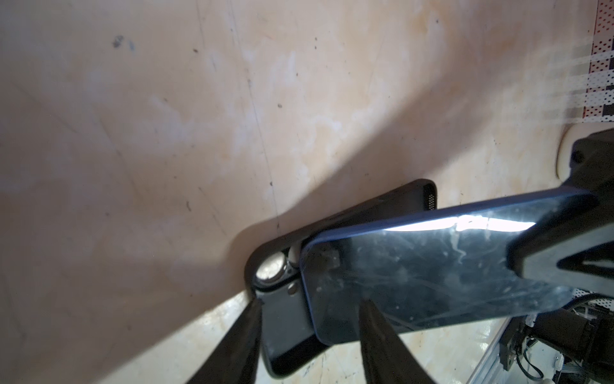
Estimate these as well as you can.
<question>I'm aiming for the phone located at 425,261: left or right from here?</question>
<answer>right</answer>
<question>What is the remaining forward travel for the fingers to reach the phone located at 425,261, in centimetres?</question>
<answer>2 centimetres</answer>
